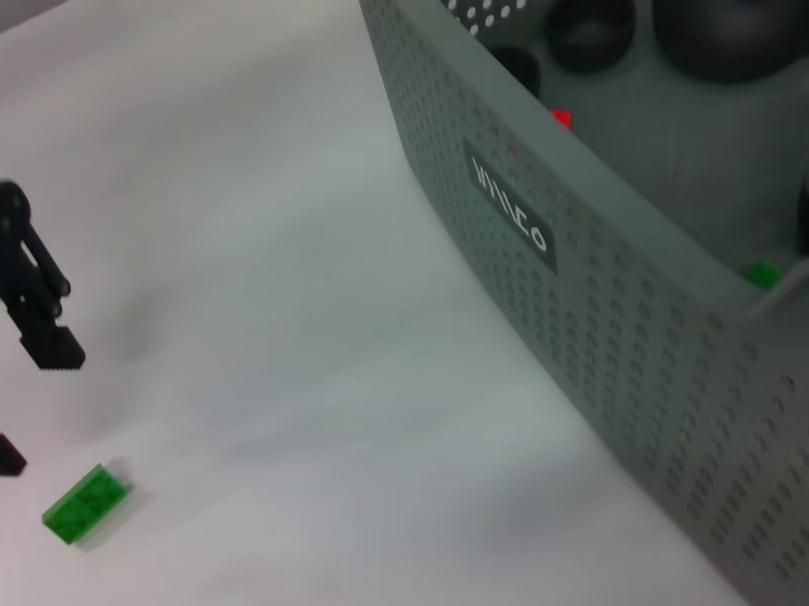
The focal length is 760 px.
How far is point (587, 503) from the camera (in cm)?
29.0
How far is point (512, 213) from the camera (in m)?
0.247
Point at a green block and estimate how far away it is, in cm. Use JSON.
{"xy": [94, 498], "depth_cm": 32.0}
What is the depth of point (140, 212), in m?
0.421
